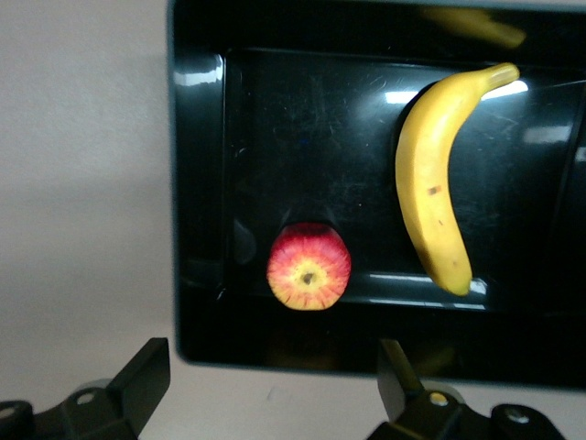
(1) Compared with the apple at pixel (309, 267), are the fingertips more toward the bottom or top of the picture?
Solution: bottom
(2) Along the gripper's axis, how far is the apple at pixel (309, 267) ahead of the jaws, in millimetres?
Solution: 104 mm
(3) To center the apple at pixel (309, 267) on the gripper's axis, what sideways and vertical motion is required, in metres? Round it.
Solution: right by 0.02 m, then up by 0.02 m
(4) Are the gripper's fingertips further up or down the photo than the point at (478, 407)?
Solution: up
